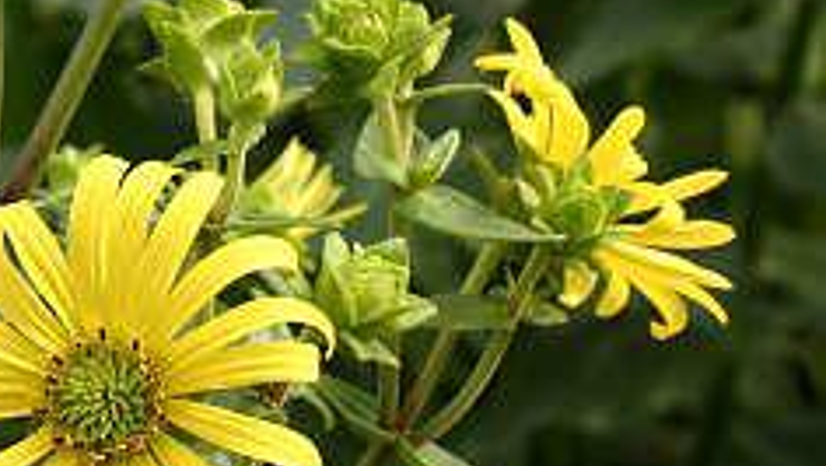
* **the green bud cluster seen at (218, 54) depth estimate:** 0.51 meters
